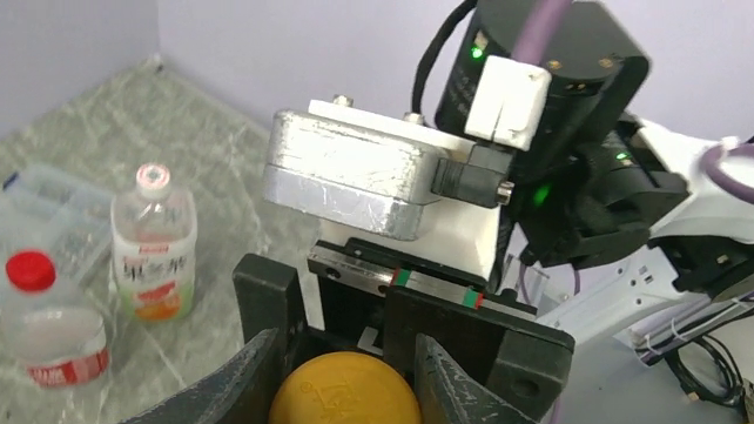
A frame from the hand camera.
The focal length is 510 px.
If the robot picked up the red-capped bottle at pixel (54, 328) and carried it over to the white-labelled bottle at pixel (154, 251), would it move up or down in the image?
Up
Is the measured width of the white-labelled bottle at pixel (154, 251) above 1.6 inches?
Yes
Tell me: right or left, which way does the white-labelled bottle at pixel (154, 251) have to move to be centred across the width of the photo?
Right
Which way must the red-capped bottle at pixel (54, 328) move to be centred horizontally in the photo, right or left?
Right
